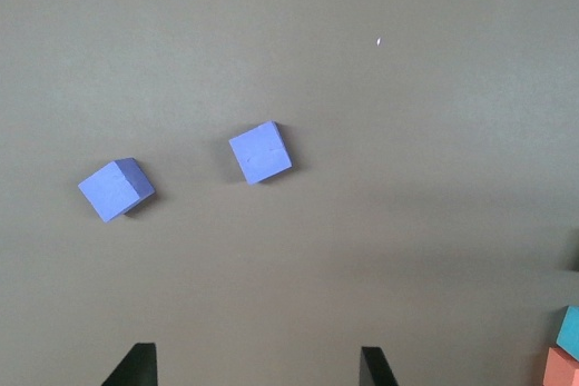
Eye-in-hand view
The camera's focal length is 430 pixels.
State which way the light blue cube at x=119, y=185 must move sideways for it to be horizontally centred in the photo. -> right
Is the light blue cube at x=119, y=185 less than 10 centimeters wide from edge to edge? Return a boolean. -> true
